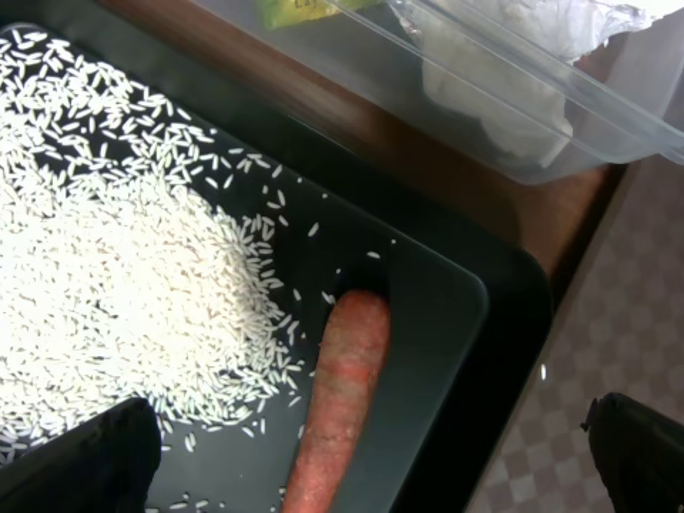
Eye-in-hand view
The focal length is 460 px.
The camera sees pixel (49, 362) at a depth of 0.20m.
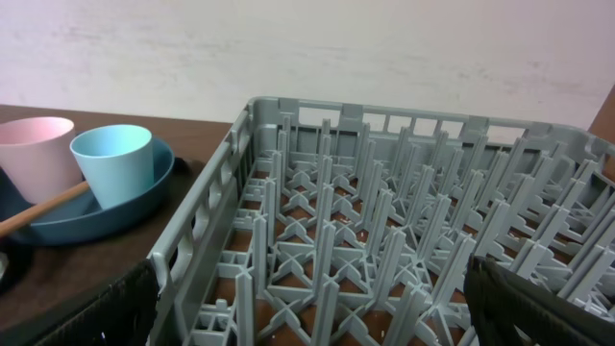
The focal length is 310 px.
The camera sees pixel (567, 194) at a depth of 0.33m.
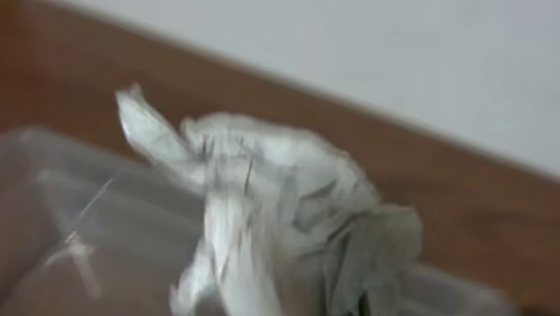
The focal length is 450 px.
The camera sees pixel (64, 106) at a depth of 0.45m.
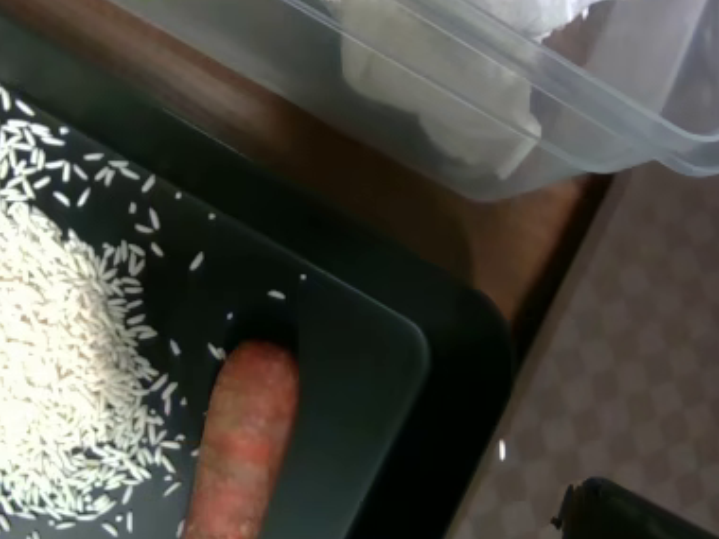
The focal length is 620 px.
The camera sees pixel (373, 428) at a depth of 0.22m.
